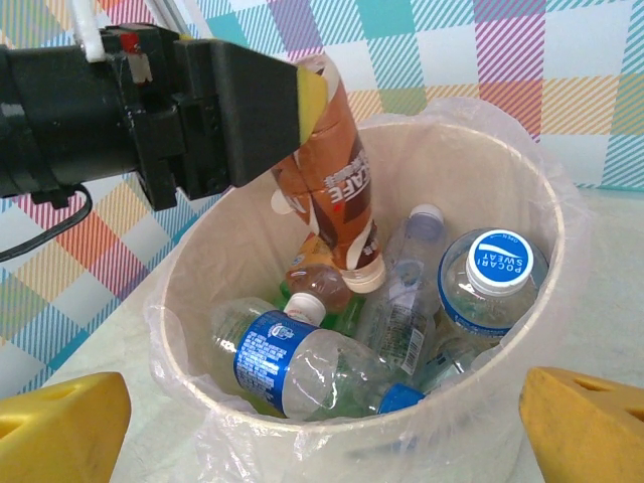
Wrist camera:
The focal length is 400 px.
In the comparison between the spot at (607, 451) and the blue-capped bottle at (492, 277), the closer to the camera is the spot at (607, 451).
The camera is separated from the spot at (199, 55) by 149 millimeters.
The distance from the camera to the spot at (302, 224) is 401 millimeters.
For the spot at (44, 441) versus the spot at (245, 460), the deeper object is the spot at (245, 460).
The camera's distance to the spot at (382, 67) comes out to 667 millimeters.
